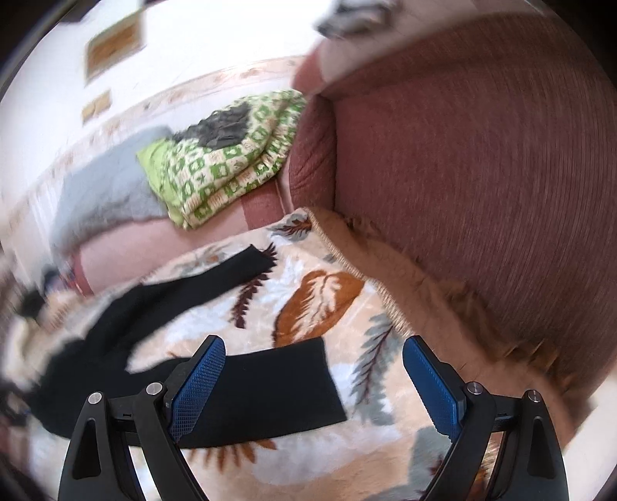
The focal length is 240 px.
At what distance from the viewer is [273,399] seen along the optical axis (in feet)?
0.658

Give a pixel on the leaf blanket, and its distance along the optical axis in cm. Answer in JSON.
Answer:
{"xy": [327, 293], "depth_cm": 32.1}

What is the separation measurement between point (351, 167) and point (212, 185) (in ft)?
1.109

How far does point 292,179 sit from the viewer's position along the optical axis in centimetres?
62.0

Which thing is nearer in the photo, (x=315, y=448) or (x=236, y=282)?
(x=315, y=448)

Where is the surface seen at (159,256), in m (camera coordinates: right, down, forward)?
(-0.440, -0.047, 0.593)

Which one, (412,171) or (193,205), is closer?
(412,171)

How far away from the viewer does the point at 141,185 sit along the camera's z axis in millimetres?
513

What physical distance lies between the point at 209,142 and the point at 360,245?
1.461 ft

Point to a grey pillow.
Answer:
(103, 193)

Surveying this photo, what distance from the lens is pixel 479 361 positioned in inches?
6.96

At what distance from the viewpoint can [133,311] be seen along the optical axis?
329 millimetres

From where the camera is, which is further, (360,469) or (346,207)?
(346,207)

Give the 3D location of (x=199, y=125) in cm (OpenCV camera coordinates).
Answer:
(-32.1, -42.4, 53.7)

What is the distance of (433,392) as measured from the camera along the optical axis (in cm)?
7.6

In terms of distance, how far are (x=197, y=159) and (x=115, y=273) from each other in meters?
0.448

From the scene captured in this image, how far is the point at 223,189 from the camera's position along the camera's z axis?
547mm

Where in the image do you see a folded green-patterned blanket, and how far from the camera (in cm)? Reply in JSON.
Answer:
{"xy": [231, 154], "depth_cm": 50.3}

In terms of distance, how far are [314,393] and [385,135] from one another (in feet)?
1.357

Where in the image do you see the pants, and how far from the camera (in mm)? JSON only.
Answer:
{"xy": [270, 389], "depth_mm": 210}

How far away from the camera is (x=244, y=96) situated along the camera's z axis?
66.8 centimetres
